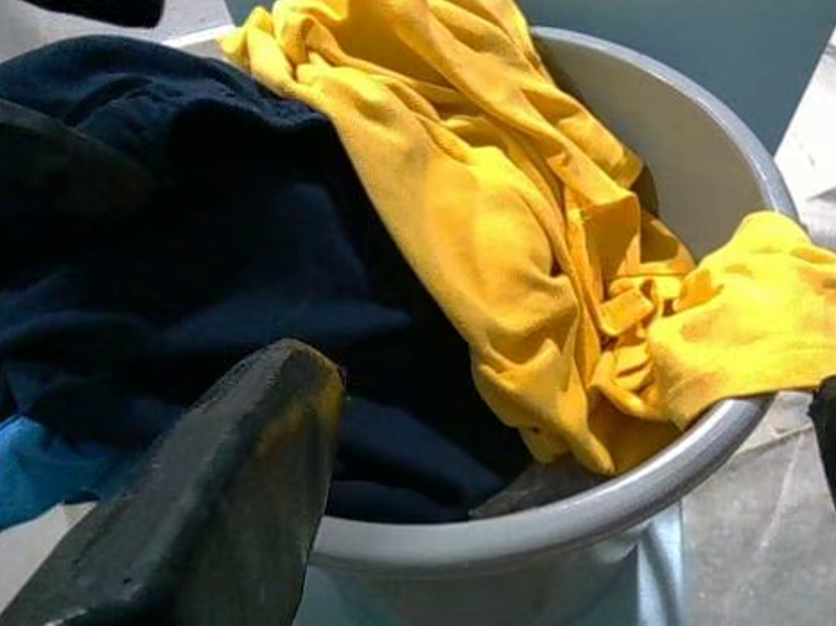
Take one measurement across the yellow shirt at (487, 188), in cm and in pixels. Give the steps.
Real size ≈ 25.5 cm
Endpoints: (273, 7), (732, 395)
Size in pixels = √((732 - 273)² + (395 - 7)²) = 601 px
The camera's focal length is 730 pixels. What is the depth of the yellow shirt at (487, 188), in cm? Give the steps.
Depth = focal length × real size / size in pixels = 730 × 25.5 / 601 = 31.0 cm
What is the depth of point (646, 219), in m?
0.426
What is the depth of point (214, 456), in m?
0.069
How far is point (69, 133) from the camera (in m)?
0.204
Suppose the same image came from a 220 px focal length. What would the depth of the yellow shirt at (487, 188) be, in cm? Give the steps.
Depth = focal length × real size / size in pixels = 220 × 25.5 / 601 = 9.3 cm
